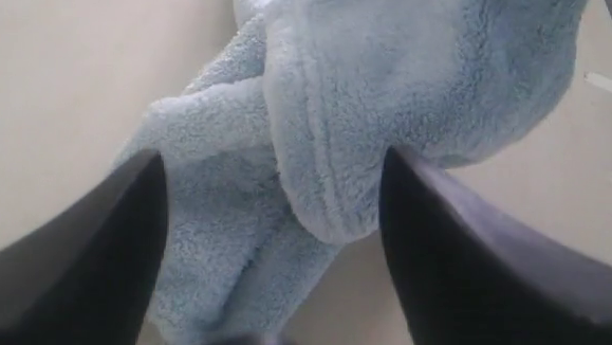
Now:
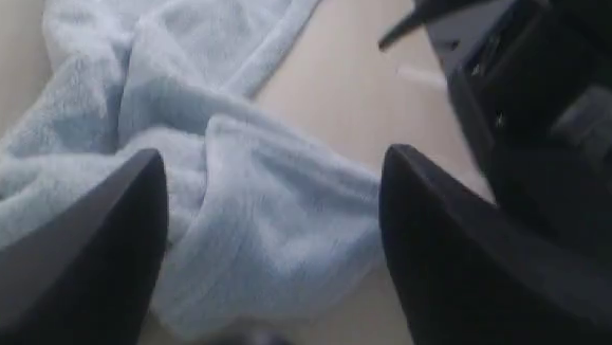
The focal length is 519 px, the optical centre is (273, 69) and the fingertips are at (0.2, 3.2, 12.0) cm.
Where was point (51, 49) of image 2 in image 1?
[237, 4]
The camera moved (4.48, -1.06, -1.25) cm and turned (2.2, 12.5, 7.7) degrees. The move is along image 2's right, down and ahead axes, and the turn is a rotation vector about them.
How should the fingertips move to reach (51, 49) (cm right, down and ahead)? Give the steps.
Match in image 1: (237, 4)
Lens distortion: small
Corrected for the turn = (237, 4) rotated by (-2.2, -12.5, -7.7) degrees = (113, 35)
Disparity in x = 113 - 51 = 62 px
Pixels from centre = 113 - 273 = -160 px
Depth = (focal length * move right - pixels from centre * move ahead) / disparity = (519 * 4.48 - (-160) * (-1.25)) / 62 = (2325.12 - 200) / 62 = 2125.12 / 62 = 34.3 cm
Right of the camera = (x - centre x) * depth / focal length = (51 - 273) * 34.3 / 519 = -14.7 cm
Down from the camera = (y - centre y) * depth / focal length = (49 - 69) * 34.3 / 519 = -1.3 cm
Offset = (right, down, depth) - fingertips = (-14.7, -1.3, 34.3) - (0.2, 3.2, 12.0) = (-14.9, -4.5, 22.3) cm
Between the fingers? no
